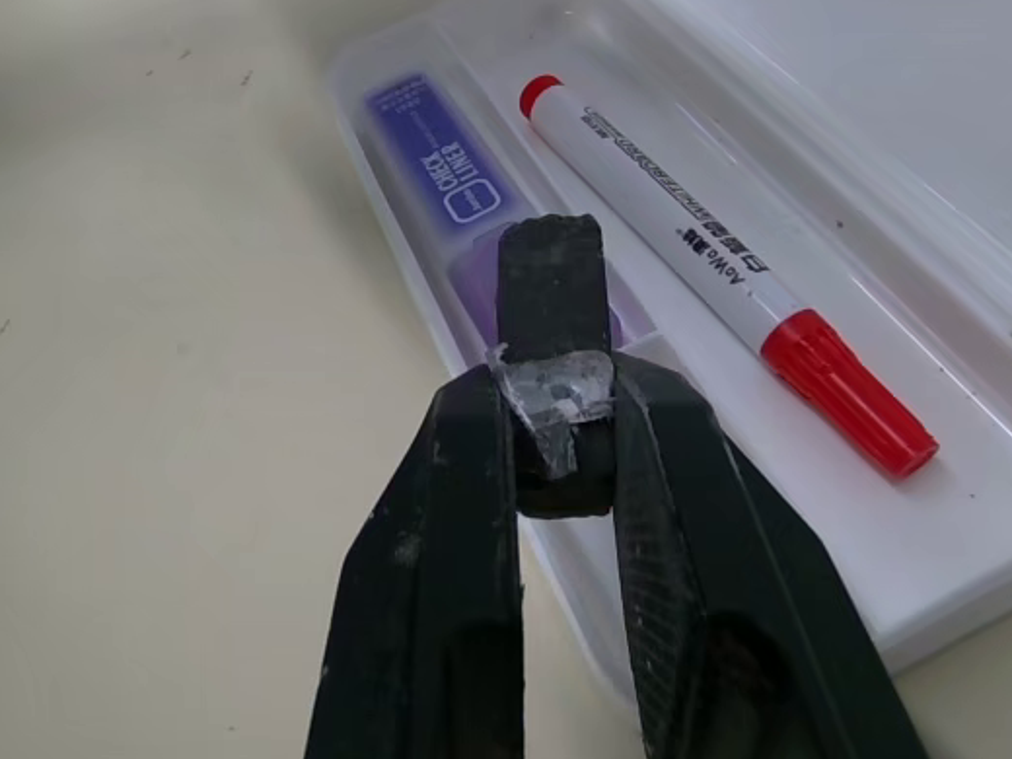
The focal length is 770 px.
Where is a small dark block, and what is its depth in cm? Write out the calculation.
Pixel: (551, 304)
Opposite edges: (498, 291), (606, 281)
Size in the image = √((606 − 498)² + (291 − 281)²) = 108 px
Physical size ≈ 1.4 cm
Distance from the camera = focal length × physical size ÷ size in the image = 770 × 1.4 ÷ 108 = 10.0 cm
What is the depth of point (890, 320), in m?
0.157
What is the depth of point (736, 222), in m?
0.177
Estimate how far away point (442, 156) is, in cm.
19.2
